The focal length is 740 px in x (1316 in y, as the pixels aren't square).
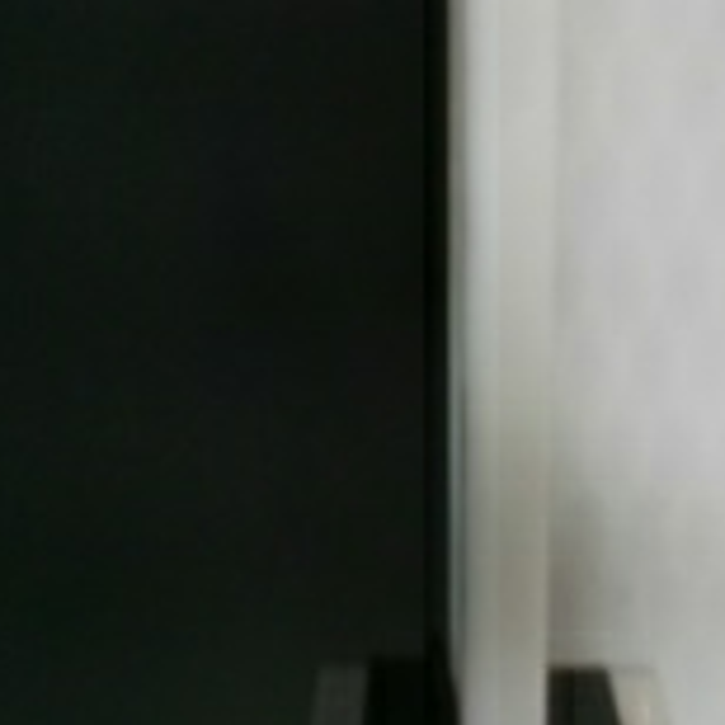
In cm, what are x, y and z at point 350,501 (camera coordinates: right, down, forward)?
(-0.2, 1.2, 11.7)

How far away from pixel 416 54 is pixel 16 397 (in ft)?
0.228

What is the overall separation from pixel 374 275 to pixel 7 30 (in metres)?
0.056

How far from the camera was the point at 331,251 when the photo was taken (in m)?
0.111

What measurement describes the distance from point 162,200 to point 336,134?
0.088 feet

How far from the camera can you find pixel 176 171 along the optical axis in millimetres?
112

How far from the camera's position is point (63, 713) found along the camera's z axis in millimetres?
131

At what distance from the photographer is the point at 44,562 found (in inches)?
4.99

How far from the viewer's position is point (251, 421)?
0.385 ft

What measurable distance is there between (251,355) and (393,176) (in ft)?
0.088

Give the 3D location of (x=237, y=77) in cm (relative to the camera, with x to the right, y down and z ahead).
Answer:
(-1.8, -2.3, 10.8)

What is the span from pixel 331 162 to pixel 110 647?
59 millimetres

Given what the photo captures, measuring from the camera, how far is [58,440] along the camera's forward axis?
123 millimetres

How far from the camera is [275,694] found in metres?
0.125

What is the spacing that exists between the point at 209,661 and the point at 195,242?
3.9 cm

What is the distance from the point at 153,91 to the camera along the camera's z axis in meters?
0.111

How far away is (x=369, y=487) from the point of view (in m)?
0.116

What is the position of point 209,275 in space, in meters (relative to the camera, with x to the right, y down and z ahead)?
(-0.023, -0.007, 0.114)
